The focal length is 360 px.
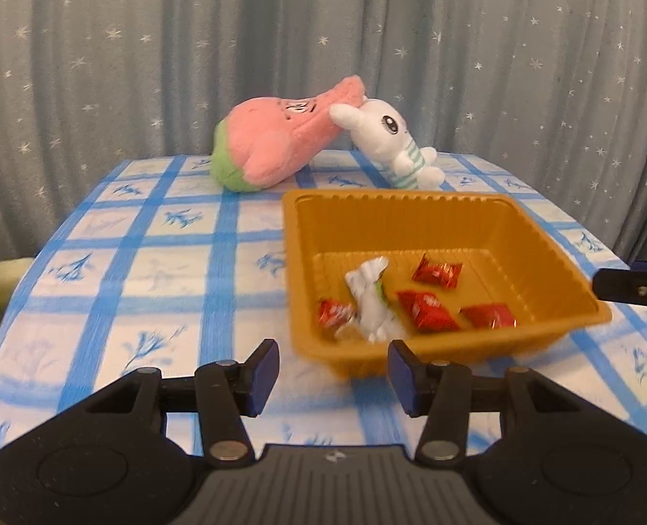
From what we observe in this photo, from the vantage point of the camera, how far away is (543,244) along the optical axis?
0.326 m

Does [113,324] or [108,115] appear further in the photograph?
[108,115]

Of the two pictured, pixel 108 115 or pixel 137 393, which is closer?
pixel 137 393

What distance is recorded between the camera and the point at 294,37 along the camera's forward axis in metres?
0.619

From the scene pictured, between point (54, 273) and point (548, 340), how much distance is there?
1.676 ft

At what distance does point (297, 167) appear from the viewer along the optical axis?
51.1cm

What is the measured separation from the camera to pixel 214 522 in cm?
4.2

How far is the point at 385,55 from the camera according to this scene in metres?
0.652

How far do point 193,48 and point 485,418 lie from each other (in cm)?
72.8

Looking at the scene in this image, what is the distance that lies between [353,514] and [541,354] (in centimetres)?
31.5

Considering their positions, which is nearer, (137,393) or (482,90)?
(137,393)

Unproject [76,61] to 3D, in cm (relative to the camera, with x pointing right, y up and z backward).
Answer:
(-50.3, 40.3, -51.8)

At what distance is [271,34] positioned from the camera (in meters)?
0.647

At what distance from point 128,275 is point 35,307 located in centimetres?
11.5

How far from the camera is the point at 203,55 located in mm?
588

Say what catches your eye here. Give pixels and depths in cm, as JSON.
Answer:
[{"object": "grey starred curtain", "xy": [344, 25], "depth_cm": 55.9}, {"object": "white bunny plush", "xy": [387, 139], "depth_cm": 46.3}, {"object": "blue-checked tablecloth", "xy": [150, 268], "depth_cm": 35.3}, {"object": "orange plastic tray", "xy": [441, 205], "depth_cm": 38.2}, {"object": "white-and-green wrapped snack", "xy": [369, 296], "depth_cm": 30.4}, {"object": "pink plush toy", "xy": [276, 146], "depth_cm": 44.4}]

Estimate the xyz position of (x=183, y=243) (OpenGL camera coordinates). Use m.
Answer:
(-0.162, 0.022, -0.397)

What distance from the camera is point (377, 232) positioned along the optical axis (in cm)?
38.7
